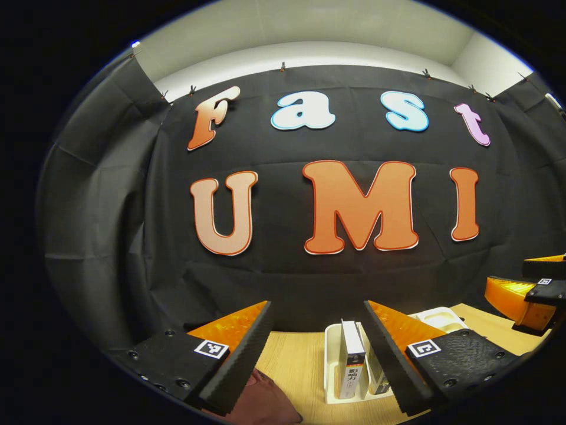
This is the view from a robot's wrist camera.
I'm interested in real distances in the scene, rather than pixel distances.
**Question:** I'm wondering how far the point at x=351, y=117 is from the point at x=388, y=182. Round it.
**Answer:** 0.24 m

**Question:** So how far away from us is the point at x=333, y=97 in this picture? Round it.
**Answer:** 0.47 m

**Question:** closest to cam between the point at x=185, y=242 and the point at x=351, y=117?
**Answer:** The point at x=351, y=117

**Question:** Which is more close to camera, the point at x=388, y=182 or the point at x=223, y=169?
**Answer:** The point at x=388, y=182

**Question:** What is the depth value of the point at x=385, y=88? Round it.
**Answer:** 0.43 m

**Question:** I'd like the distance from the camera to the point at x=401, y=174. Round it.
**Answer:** 0.41 m

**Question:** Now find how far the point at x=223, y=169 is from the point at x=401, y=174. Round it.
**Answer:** 0.50 m

